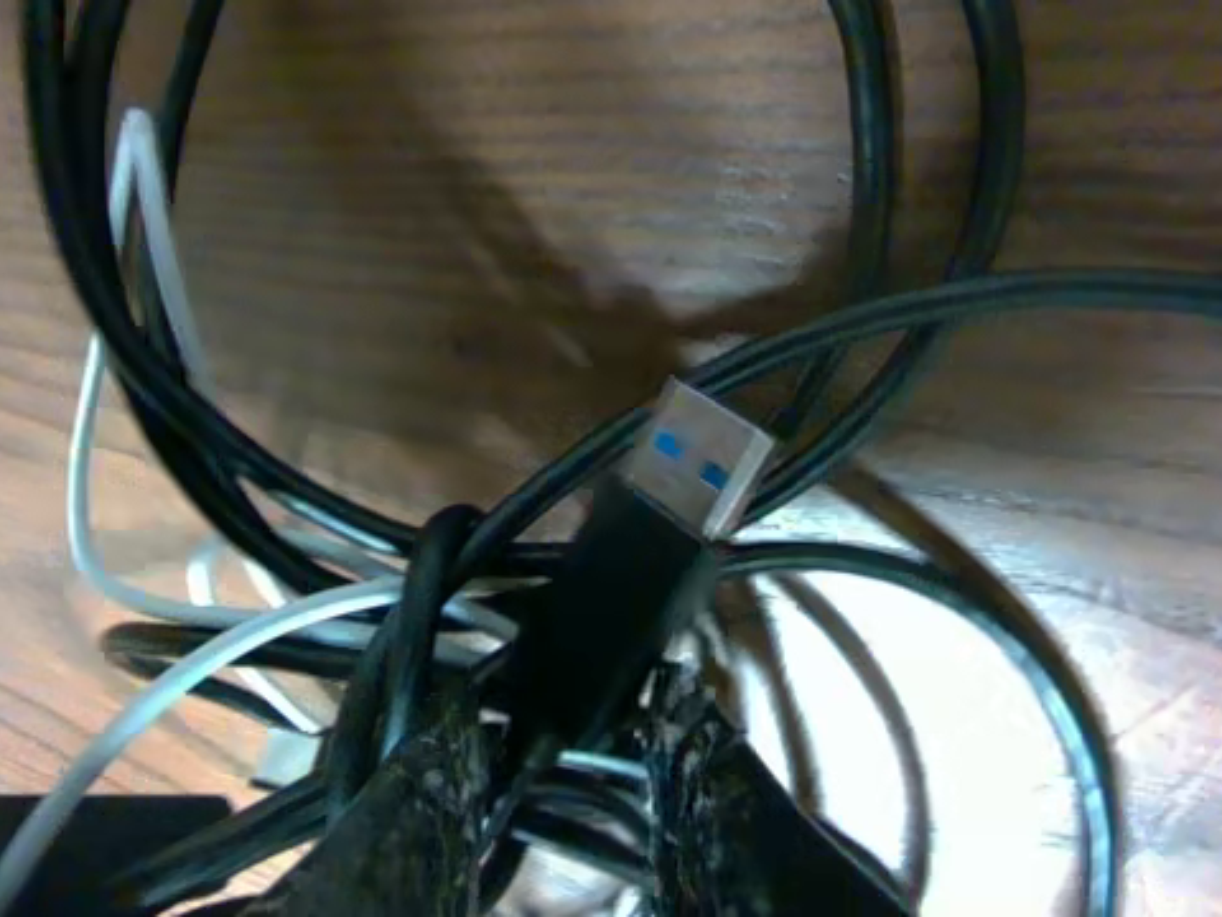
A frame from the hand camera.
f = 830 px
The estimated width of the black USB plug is 1.6 centimeters.
